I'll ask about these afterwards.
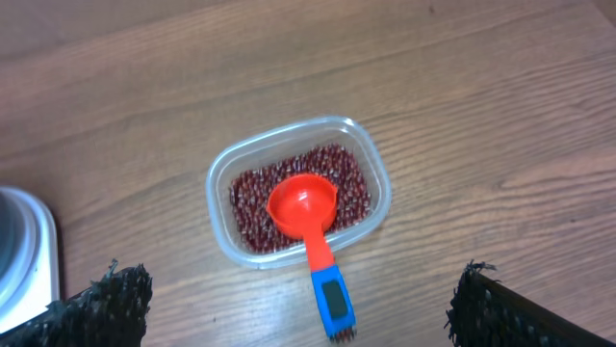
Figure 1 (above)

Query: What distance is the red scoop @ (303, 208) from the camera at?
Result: 308mm
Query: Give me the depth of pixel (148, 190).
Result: 360mm
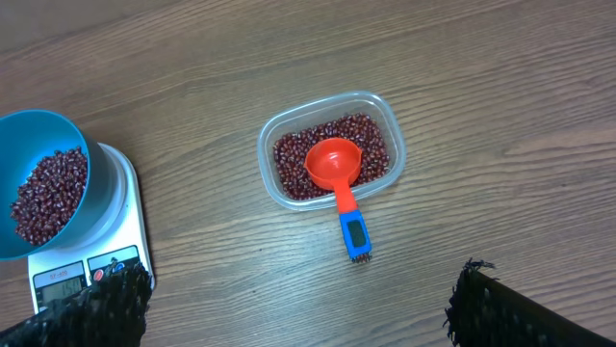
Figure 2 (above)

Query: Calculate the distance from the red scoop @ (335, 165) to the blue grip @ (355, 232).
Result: 106mm
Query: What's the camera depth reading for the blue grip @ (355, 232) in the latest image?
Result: 298mm
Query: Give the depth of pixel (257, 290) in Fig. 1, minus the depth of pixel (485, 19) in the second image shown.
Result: -132mm
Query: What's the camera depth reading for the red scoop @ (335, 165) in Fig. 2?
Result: 380mm
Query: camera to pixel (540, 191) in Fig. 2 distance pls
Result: 382mm
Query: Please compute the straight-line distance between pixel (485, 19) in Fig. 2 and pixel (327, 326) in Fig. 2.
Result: 472mm
